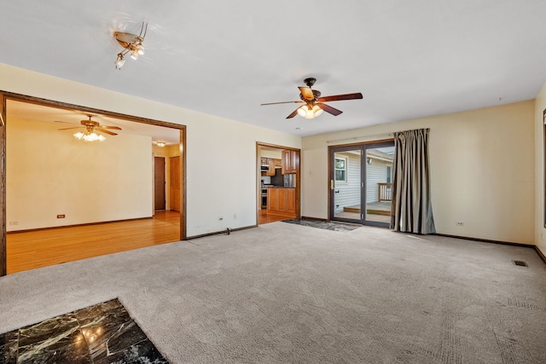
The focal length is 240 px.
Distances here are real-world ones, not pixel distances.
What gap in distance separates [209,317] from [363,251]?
2.89 m

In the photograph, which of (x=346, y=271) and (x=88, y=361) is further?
(x=346, y=271)

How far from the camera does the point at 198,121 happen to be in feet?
16.5

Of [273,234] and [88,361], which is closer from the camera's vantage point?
[88,361]

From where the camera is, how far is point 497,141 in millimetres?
4496

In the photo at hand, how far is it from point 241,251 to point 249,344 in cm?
236

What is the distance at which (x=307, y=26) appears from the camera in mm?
2250

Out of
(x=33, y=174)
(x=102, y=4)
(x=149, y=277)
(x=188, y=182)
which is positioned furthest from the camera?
(x=33, y=174)

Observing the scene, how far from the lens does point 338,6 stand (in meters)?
1.99

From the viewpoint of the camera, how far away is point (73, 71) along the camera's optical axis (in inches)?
125

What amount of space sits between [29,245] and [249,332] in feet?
16.2

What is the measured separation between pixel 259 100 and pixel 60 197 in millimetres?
5722

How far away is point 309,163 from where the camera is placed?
7.53 metres

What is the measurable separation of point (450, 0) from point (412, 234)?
4.65 m

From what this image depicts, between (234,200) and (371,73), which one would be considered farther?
(234,200)

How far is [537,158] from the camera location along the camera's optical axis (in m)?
4.02

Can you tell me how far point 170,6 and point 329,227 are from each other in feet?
17.9

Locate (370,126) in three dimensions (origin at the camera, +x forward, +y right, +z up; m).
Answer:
(6.20, 2.55, 1.45)

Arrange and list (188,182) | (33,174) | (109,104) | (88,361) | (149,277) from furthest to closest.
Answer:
(33,174)
(188,182)
(109,104)
(149,277)
(88,361)

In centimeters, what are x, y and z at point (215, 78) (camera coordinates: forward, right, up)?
(338, -82, 147)

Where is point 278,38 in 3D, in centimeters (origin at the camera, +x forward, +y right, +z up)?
(243, 6, 147)

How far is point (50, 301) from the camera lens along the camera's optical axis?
7.76 feet

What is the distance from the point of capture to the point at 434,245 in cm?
437
